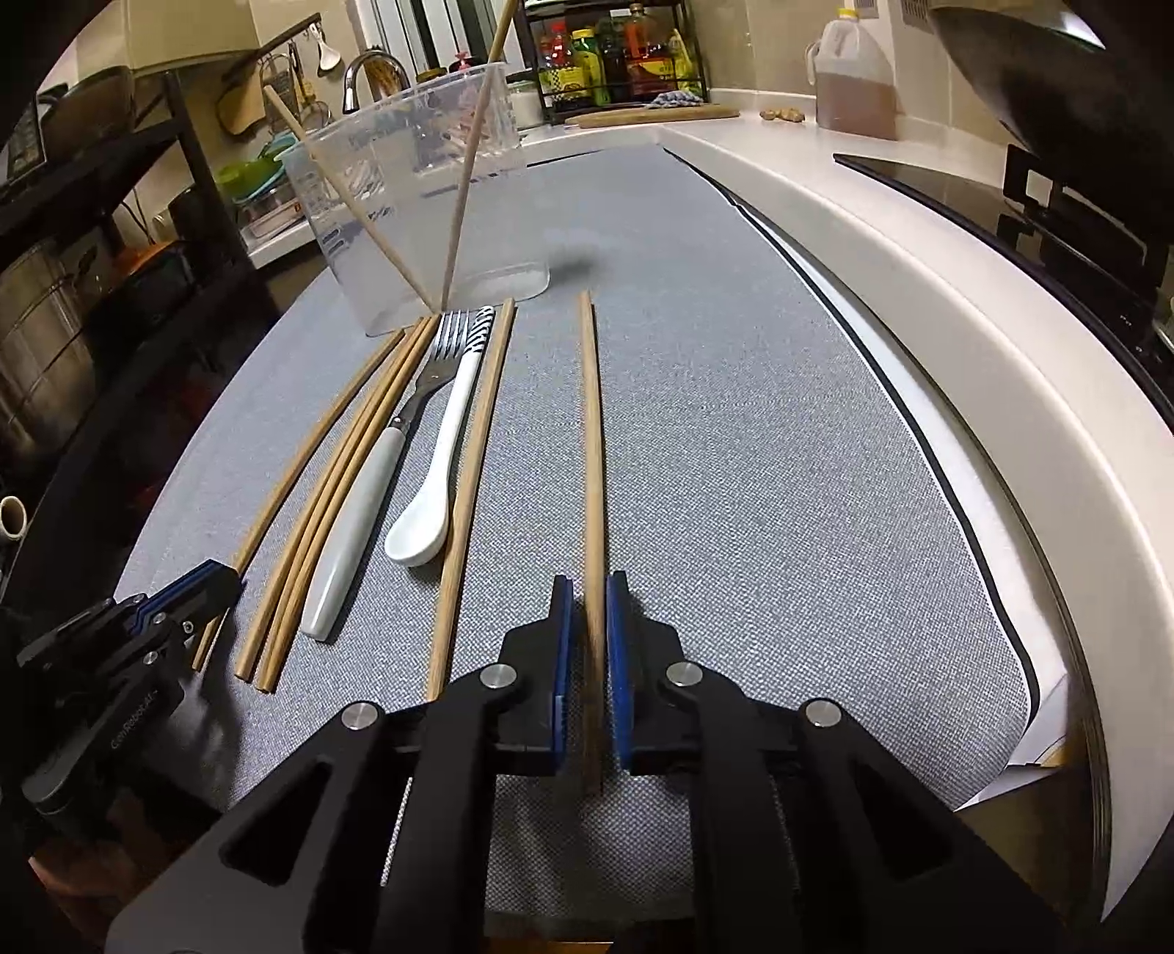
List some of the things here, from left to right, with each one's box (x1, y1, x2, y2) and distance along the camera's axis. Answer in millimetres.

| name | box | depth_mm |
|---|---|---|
| clear plastic container | [281, 63, 549, 335] | 194 |
| fork with white handle | [299, 312, 470, 641] | 151 |
| fork with white handle | [384, 307, 496, 567] | 142 |
| wooden cutting board | [567, 103, 740, 128] | 581 |

